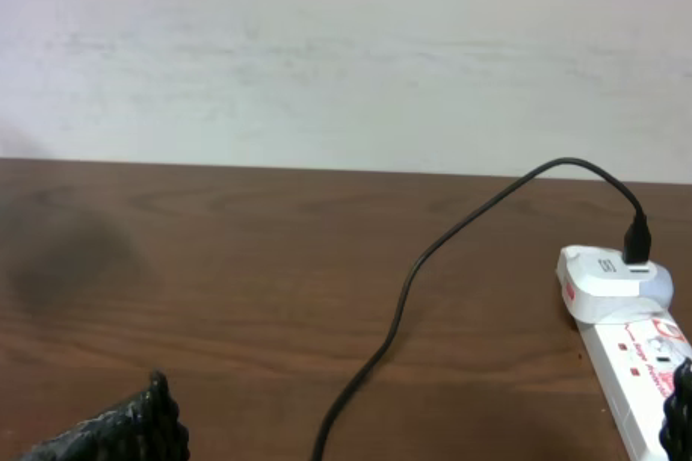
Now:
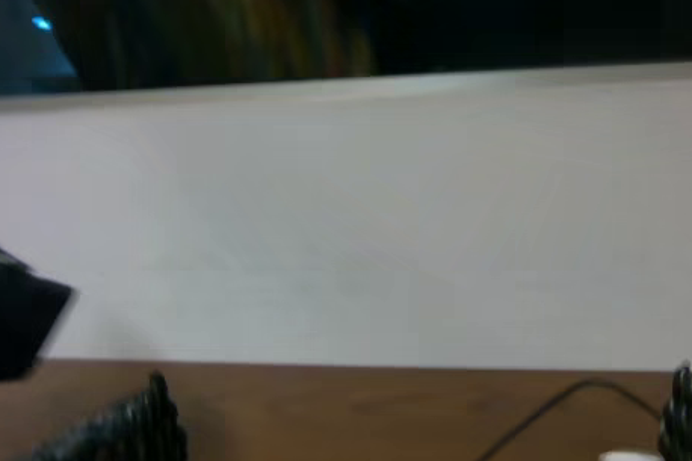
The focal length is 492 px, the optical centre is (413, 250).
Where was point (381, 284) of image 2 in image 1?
[328, 73]
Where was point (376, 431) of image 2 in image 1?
[324, 228]
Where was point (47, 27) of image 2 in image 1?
out of view
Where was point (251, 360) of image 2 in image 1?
[183, 160]
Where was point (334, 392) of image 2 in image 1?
[278, 192]
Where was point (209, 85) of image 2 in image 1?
out of view
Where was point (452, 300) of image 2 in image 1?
[409, 94]
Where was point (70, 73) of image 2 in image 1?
out of view
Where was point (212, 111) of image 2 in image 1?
out of view
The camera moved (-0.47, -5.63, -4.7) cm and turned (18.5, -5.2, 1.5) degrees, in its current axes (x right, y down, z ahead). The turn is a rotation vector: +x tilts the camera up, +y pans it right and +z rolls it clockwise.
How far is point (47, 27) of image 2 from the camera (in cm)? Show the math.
Match in image 1: out of view, so can't triangulate
Estimated depth ≈ 67.7 cm
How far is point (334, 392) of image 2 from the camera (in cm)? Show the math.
Match in image 1: (278, 192)
Lens distortion: small
With the camera's turn undone = (278, 192) rotated by (-18.5, 5.2, -1.5) degrees = (324, 355)
Shift in y = 355 − 392 = -37 px
Pixels from centre = 355 − 250 = 105 px
Depth = (focal length × move down − pixels from centre × move ahead) / shift = (492 × (-5.63) − 105 × (-4.7)) / (-37) = (-2769.96 − (-493.5)) / (-37) = -2276.46 / (-37) = 61.5 cm
